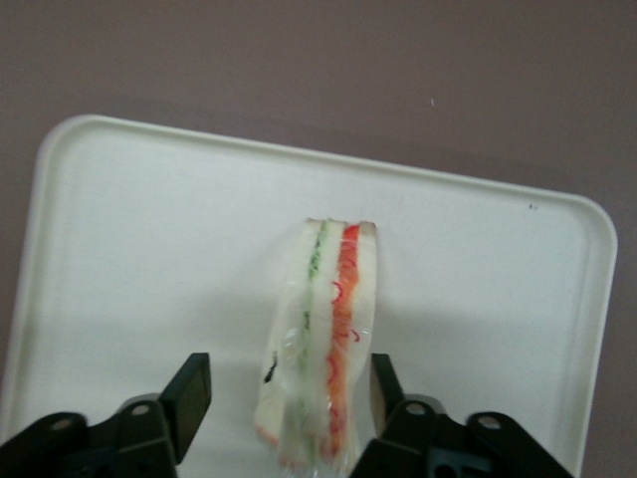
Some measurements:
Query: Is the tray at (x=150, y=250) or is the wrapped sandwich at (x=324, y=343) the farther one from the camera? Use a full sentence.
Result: Of the tray at (x=150, y=250) and the wrapped sandwich at (x=324, y=343), the one farther from the camera is the tray.
